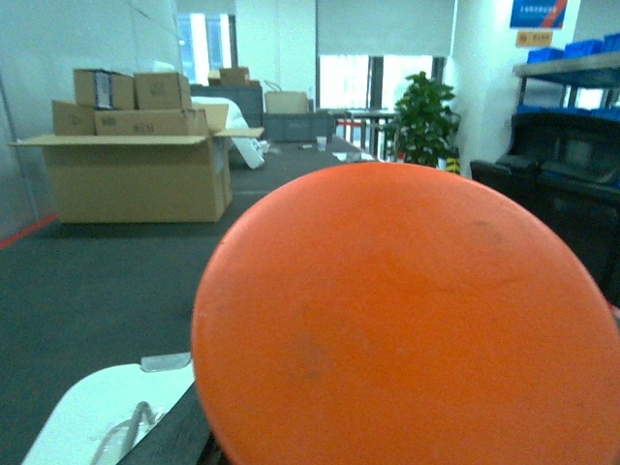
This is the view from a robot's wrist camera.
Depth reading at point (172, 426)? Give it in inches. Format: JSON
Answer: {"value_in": 3}
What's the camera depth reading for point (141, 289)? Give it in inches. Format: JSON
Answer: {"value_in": 30}
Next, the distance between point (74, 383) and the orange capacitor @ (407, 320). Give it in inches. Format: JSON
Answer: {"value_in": 23}
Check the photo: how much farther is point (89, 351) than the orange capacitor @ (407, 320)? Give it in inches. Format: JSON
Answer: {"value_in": 20}
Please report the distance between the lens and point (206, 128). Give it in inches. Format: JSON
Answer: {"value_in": 49}
